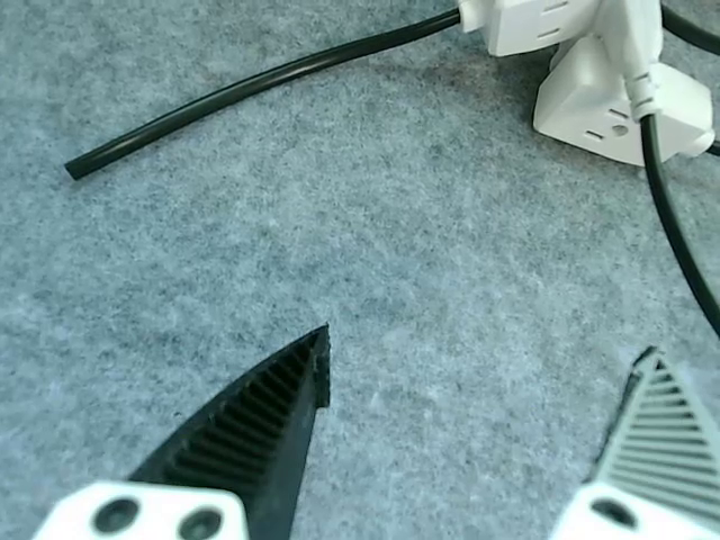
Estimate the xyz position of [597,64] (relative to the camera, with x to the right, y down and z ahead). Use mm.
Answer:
(71, -61, 152)

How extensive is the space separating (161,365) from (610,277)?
0.471 ft

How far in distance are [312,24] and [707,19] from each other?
16.6 cm

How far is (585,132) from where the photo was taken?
0.169m

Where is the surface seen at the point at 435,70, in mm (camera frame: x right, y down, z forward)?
(26, -69, 175)

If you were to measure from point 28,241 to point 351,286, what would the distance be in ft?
0.291

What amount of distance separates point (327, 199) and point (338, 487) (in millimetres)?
83

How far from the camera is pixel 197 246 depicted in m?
0.146

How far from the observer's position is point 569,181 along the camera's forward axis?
0.177 m

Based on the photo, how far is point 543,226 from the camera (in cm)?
17.0

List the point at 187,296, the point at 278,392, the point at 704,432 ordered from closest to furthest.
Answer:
the point at 704,432 < the point at 278,392 < the point at 187,296

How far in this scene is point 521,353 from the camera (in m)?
0.159

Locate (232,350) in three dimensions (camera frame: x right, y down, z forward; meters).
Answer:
(-0.035, 0.022, 0.142)

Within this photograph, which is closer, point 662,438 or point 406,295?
point 662,438

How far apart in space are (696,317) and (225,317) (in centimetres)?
15.7

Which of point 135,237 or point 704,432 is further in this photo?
point 135,237

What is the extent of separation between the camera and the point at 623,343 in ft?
0.546

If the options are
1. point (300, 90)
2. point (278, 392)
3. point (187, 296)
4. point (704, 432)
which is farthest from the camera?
point (300, 90)

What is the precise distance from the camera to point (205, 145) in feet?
0.502

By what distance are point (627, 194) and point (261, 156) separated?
0.127m

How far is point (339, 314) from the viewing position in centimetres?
15.0

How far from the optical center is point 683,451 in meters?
0.080

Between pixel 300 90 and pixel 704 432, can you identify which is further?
pixel 300 90
